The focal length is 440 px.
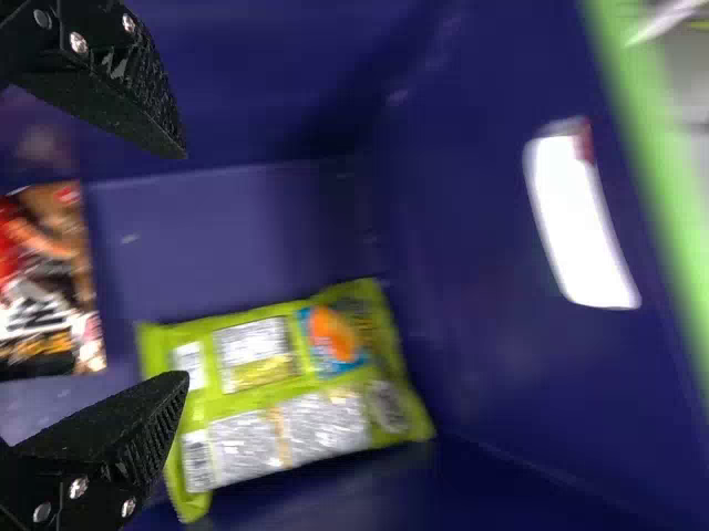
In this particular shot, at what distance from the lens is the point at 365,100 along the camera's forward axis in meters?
0.35

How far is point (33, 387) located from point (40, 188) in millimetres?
168

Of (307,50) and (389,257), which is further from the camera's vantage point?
(389,257)

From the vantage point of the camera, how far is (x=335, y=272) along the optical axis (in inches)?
17.25

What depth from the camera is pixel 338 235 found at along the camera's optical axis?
444mm

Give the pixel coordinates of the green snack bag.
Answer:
[287,386]

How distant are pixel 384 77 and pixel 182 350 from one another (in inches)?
10.73

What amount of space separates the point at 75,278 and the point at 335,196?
24.2 cm

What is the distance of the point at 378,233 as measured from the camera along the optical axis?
436mm

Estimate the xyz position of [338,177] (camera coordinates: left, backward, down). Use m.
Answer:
(0.022, -0.454, -0.089)

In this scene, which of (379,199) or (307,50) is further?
(379,199)

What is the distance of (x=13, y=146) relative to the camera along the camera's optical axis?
311 millimetres

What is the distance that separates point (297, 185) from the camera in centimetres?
44.3

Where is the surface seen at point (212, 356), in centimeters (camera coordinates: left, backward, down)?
(12.3, -36.3, 7.8)

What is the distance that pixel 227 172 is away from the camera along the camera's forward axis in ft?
1.40

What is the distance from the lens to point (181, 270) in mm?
406

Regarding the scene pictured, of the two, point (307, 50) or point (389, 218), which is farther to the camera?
point (389, 218)

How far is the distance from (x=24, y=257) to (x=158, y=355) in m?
0.13
